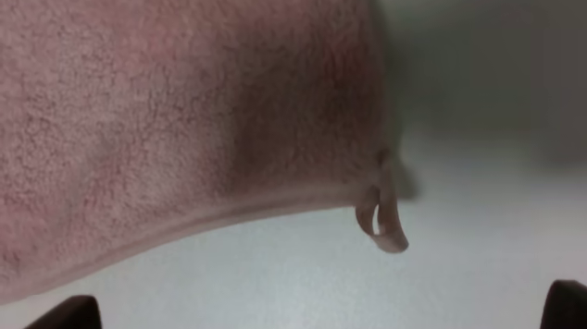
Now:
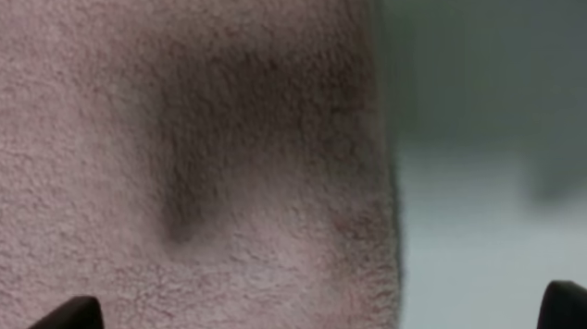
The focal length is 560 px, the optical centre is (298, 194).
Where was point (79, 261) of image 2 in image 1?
[98, 75]
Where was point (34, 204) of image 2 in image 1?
[56, 29]
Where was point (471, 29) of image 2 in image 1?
out of view
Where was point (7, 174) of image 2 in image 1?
[33, 6]
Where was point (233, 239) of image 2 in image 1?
[221, 25]
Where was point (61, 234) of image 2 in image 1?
[81, 53]
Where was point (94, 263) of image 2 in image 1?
[110, 75]
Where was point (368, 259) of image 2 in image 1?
[344, 23]
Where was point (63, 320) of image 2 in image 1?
on the gripper
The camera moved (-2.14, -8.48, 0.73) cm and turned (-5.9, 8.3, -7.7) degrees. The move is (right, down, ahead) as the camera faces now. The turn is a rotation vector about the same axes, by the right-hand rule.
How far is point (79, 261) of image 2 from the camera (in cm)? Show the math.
In image 1: (98, 75)
Lens distortion: small
Corrected for the turn = (98, 75) rotated by (5.9, -8.3, 7.7) degrees = (17, -31)
Shift in y = -31 - 261 = -292 px
Pixels from centre = -31 - 194 = -225 px
Depth = (focal length · move down - pixels from centre · move ahead) / shift = (560 · (-8.48) - (-225) · 0.73) / (-292) = (-4748.8 - (-164.25)) / (-292) = -4584.55 / (-292) = 15.7 cm
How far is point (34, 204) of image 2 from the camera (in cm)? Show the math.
In image 1: (56, 29)
Lens distortion: small
Corrected for the turn = (56, 29) rotated by (5.9, -8.3, 7.7) degrees = (-28, -93)
Shift in y = -93 - 204 = -297 px
Pixels from centre = -93 - 194 = -287 px
Depth = (focal length · move down - pixels from centre · move ahead) / shift = (560 · (-8.48) - (-287) · 0.73) / (-297) = (-4748.8 - (-209.51)) / (-297) = -4539.29 / (-297) = 15.3 cm
